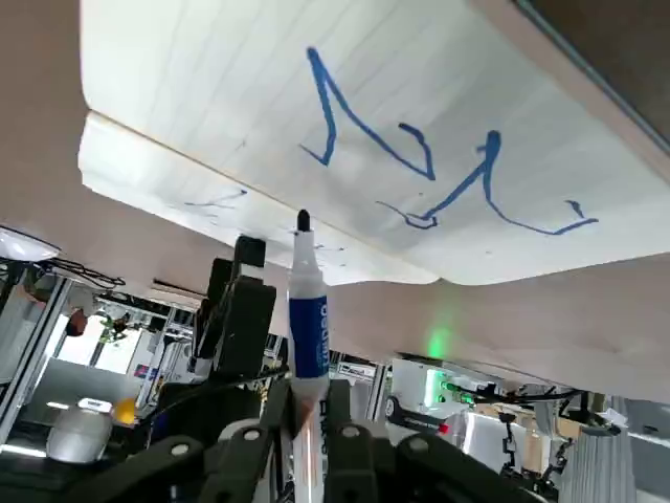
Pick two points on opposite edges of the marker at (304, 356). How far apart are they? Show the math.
Physical span ~ 1.3 cm
Opposite edges: (290, 356), (328, 356)
Span in the image = 328 - 290 = 38 px
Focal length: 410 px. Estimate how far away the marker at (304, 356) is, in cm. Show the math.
Depth = focal length * physical span / span in the image = 410 * 1.3 / 38 = 14.0 cm
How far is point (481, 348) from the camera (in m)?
0.546
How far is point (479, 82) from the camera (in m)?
0.105
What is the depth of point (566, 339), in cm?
36.4
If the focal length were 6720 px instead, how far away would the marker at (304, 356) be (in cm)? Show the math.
Depth = focal length * physical span / span in the image = 6720 * 1.3 / 38 = 229.9 cm
